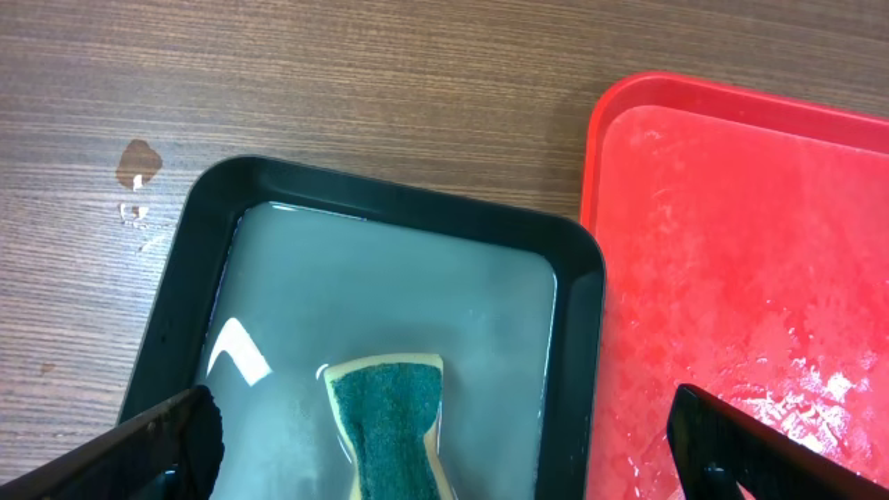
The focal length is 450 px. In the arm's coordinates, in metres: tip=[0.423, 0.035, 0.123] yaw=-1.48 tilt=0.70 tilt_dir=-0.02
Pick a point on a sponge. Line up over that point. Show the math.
Sponge: pixel (389, 425)
Spot straight below the gripper: (421, 384)
Gap right in the picture: about -0.014 m
Gap up in the picture: about -0.017 m
Picture right, in the arm's axes = (cos(yaw), sin(yaw)) = (cos(-1.48), sin(-1.48)) = (0.091, -0.996)
Picture up, in the arm's axes = (-sin(yaw), cos(yaw)) = (0.996, 0.091)
Move = gap right * picture right + gap up * picture up = -0.014 * (0.091, -0.996) + (-0.017) * (0.996, 0.091) = (-0.018, 0.012) m
New position = tip + move = (0.423, 0.035) + (-0.018, 0.012) = (0.405, 0.047) m
Length of the move = sqrt((-0.018)^2 + 0.012^2) = 0.022 m
Lined up before the move (within 0.02 m)? 0.022 >= 0.02, so no
